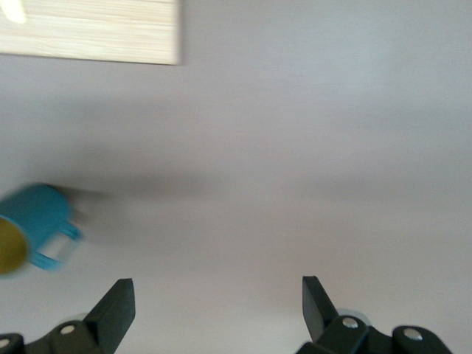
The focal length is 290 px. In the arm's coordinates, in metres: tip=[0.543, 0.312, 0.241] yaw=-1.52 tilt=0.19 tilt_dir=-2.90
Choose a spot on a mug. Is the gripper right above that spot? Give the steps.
Mug: pixel (34, 224)
Spot straight below the gripper: (221, 169)
Offset right in the image ≈ -0.207 m
Offset up in the image ≈ -0.034 m
Image right, in the arm's axes = (cos(yaw), sin(yaw)) = (cos(-1.52), sin(-1.52)) = (0.051, -0.999)
Image up, in the arm's axes = (-sin(yaw), cos(yaw)) = (0.999, 0.051)
Move = offset right × image right + offset up × image up = -0.207 × (0.051, -0.999) + (-0.034) × (0.999, 0.051) = (-0.045, 0.205) m
Goal = tip + move = (0.543, 0.312) + (-0.045, 0.205) = (0.498, 0.517) m
Length of the move = √((-0.045)² + 0.205²) = 0.210 m
Lined up (within 0.02 m)? 0.210 ≥ 0.02, so no
